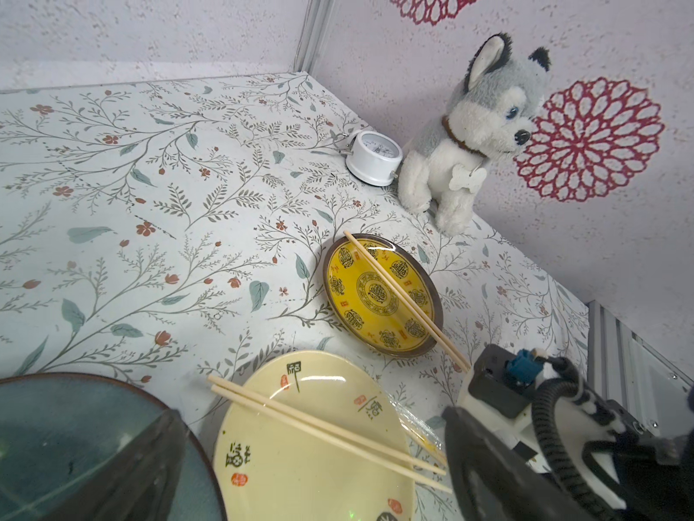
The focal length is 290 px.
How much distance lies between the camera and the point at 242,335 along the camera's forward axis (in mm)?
252

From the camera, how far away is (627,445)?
20.7 cm

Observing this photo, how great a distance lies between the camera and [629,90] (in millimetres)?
437

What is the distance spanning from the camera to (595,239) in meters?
0.53

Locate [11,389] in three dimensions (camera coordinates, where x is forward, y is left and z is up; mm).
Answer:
(153, 195, -70)

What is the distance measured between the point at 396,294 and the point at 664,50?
0.46 m

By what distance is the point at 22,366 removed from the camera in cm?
17.7

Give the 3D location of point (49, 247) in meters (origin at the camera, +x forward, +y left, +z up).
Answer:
(0.222, 0.248, 0.010)

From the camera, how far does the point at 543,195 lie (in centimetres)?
54.6

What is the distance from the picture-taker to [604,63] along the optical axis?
43.7 cm

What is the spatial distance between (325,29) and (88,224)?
0.60 metres

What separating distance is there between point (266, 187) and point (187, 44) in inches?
11.28

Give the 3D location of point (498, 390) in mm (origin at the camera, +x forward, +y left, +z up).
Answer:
(210, -102, -83)

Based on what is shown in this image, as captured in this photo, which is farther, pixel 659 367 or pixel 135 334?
pixel 659 367

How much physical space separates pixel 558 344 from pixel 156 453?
0.52 m

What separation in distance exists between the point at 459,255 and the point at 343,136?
28.6 cm

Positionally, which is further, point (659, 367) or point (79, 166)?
point (659, 367)

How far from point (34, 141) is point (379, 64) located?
56.7 cm

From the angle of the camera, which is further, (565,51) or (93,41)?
(565,51)

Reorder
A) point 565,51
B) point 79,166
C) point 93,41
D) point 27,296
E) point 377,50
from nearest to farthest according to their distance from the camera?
point 27,296 → point 79,166 → point 93,41 → point 565,51 → point 377,50

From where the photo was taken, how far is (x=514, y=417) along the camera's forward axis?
0.20m

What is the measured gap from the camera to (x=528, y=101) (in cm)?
36.1

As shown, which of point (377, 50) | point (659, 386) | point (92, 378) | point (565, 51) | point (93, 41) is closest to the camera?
point (92, 378)
